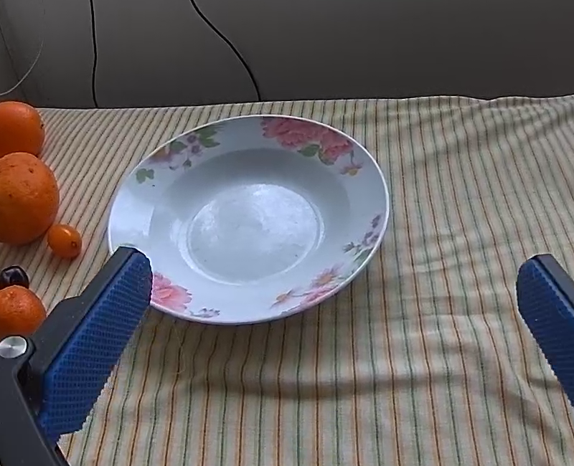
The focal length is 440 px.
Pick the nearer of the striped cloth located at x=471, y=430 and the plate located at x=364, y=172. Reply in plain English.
Closer: the striped cloth
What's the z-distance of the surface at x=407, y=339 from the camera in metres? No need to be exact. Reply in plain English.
The surface at x=407, y=339 sits about 0.23 m away.
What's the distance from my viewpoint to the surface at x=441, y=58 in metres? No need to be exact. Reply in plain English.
It's roughly 0.52 m from the lens.
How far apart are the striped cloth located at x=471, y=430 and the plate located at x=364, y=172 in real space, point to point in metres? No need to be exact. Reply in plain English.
It's about 0.17 m.
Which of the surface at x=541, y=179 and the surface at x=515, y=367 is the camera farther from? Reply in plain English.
The surface at x=541, y=179 is deeper.
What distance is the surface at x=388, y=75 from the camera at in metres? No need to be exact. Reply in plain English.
The surface at x=388, y=75 sits about 0.55 m away.
